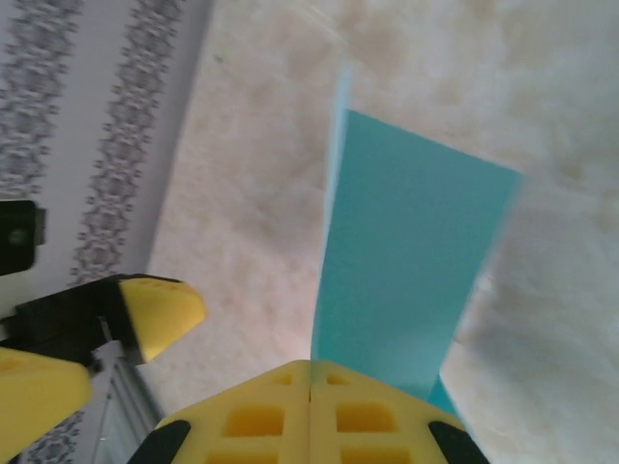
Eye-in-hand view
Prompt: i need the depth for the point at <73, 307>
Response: 0.226 m

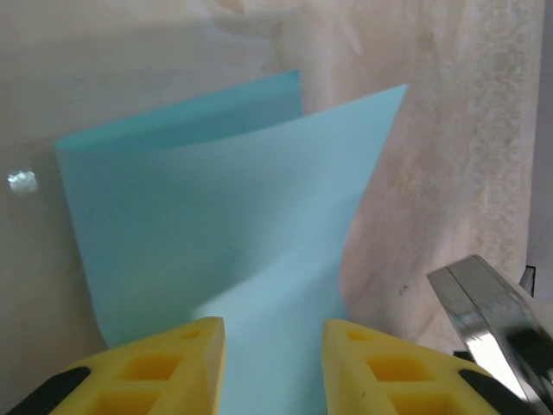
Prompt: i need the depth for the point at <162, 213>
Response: 0.094 m

